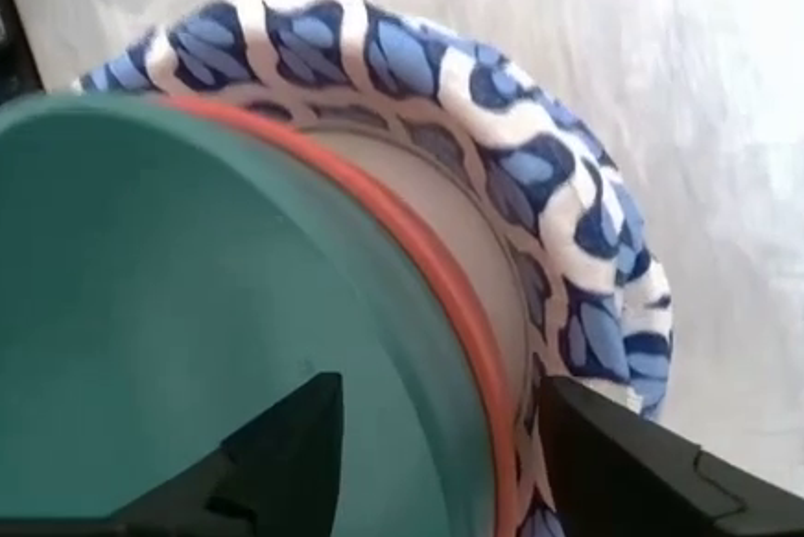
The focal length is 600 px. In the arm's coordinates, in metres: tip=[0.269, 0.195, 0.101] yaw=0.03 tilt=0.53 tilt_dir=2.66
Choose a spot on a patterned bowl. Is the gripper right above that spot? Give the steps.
Patterned bowl: at (292, 48)
Where the gripper would land: (539, 342)
Error right in the image ≈ -0.045 m
Error up in the image ≈ 0.073 m
Image right, in the arm's axes = (cos(yaw), sin(yaw)) = (cos(0.03), sin(0.03)) = (1.000, 0.030)
Image up, in the arm's axes = (-sin(yaw), cos(yaw)) = (-0.030, 1.000)
Move = error right · image right + error up · image up = -0.045 · (1.000, 0.030) + 0.073 · (-0.030, 1.000) = (-0.047, 0.072) m
Goal = tip + move = (0.269, 0.195) + (-0.047, 0.072) = (0.222, 0.267) m
Distance to move = √((-0.047)² + 0.072²) = 0.086 m
Lined up (within 0.02 m)? 0.086 ≥ 0.02, so no
